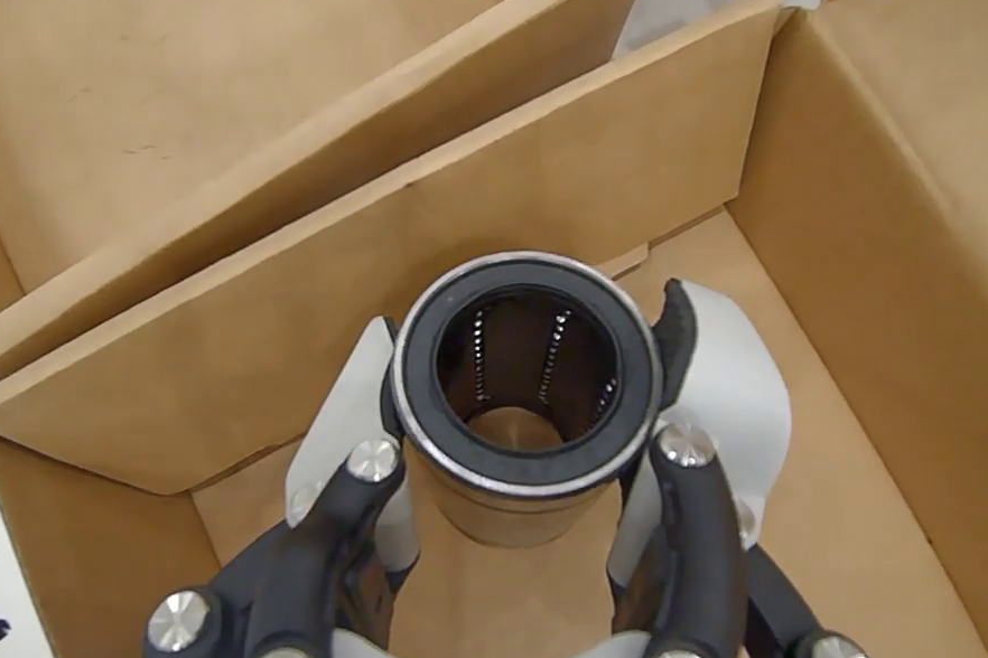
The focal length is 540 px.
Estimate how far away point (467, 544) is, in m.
0.163
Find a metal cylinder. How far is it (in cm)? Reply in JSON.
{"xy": [527, 379], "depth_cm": 13.9}
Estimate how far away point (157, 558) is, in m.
0.147
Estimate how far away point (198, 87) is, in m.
0.189
